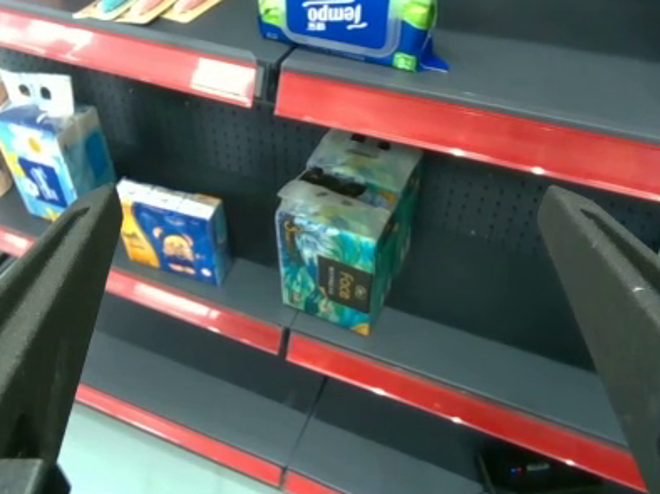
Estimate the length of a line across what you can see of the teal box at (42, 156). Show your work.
Real span ~ 14.4 cm
Edges: (11, 170), (100, 131)
Span in the image = sqrt((100 - 11)**2 + (170 - 131)**2) = 97 px
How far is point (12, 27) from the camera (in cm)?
56.4
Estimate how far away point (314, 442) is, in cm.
93.9
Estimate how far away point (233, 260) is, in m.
0.806
